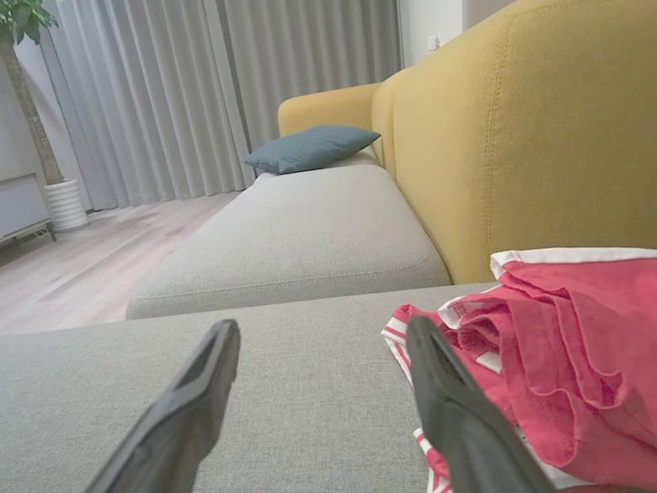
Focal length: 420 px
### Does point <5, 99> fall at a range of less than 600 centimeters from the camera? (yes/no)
Yes.

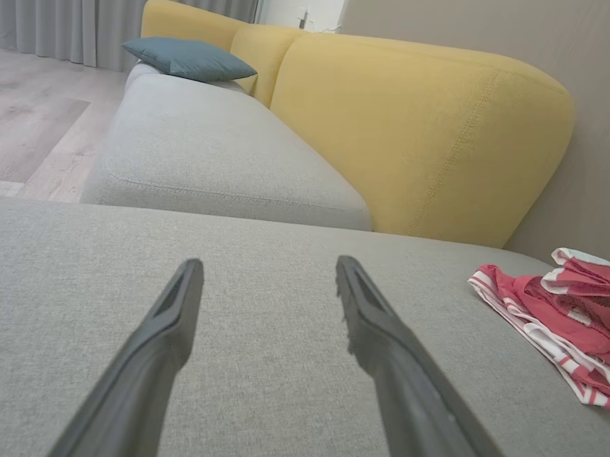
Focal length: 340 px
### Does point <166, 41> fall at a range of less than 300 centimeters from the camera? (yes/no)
Yes.

